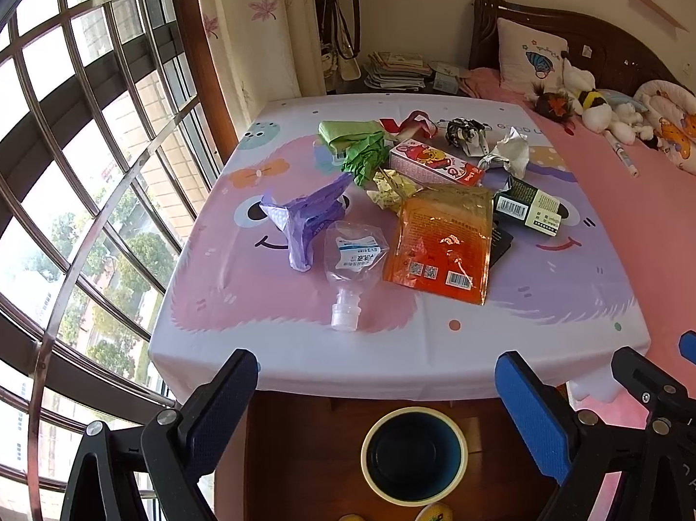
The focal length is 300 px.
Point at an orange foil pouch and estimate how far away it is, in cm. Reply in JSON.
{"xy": [441, 250], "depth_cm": 29.2}
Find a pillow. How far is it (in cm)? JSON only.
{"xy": [531, 57], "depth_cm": 88.5}
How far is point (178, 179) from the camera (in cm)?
59.6
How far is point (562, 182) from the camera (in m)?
0.393
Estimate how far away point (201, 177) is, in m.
0.691
